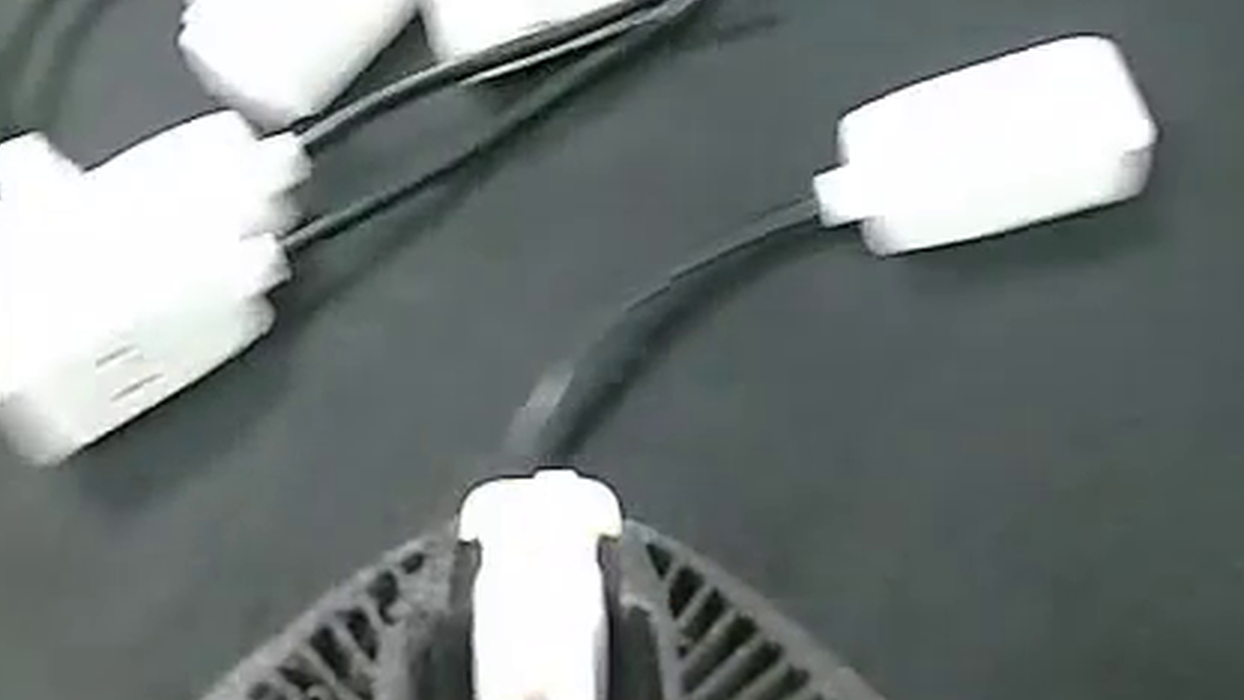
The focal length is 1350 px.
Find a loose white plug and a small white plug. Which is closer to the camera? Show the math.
Loose white plug: at (988, 148), depth ~ 26.2 cm
Small white plug: at (539, 590), depth ~ 11.3 cm
Depths: 11.3 < 26.2
Closer to the camera: small white plug
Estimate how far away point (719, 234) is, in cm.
28.4
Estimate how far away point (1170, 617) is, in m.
0.232
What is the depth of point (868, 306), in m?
0.270
